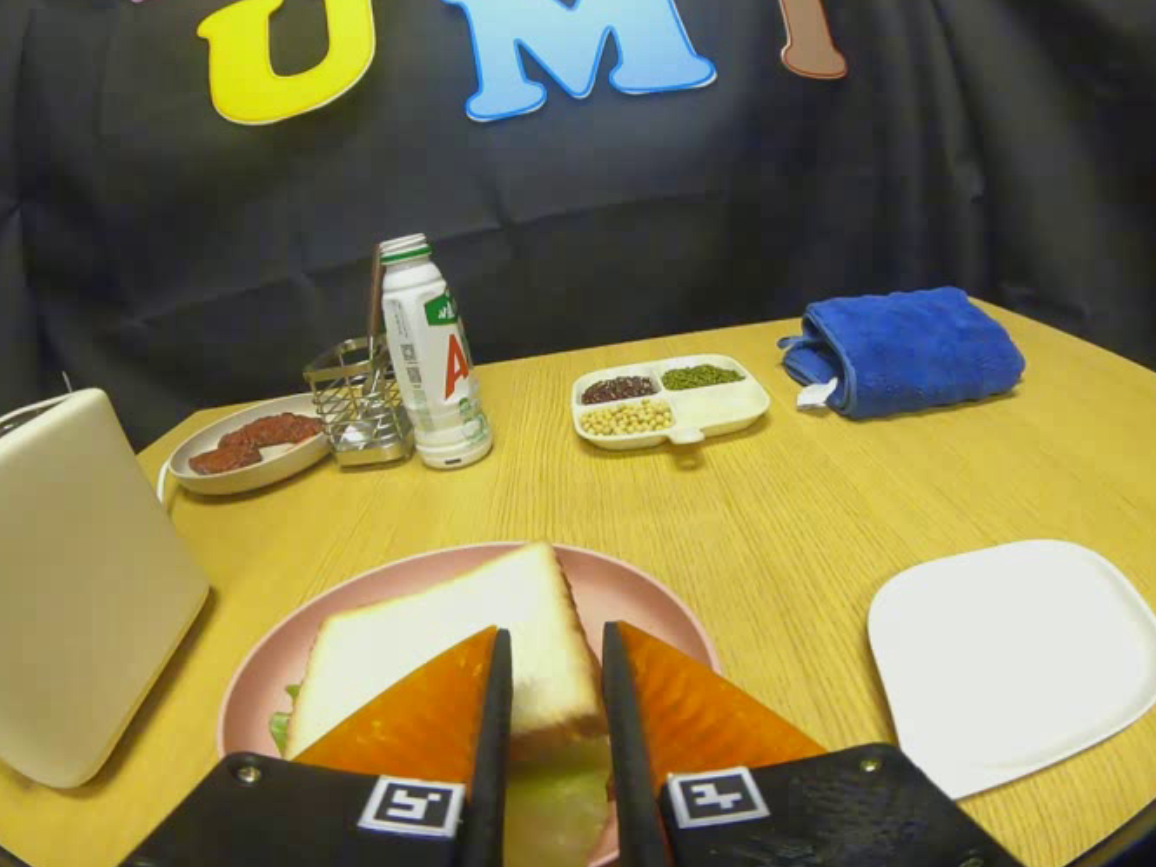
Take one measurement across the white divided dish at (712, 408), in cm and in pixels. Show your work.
Real span: about 16.5 cm
Opposite edges: (571, 417), (764, 388)
Span in pixels = sqrt((764 - 571)^2 + (417 - 388)^2) = 195 px
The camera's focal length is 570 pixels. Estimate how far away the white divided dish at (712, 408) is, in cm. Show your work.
Depth = focal length * real span / span in pixels = 570 * 16.5 / 195 = 48.2 cm
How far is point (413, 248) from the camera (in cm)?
40.0
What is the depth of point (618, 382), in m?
0.532
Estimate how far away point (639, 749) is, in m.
0.085
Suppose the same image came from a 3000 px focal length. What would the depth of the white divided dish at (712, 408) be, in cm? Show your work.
Depth = focal length * real span / span in pixels = 3000 * 16.5 / 195 = 253.8 cm
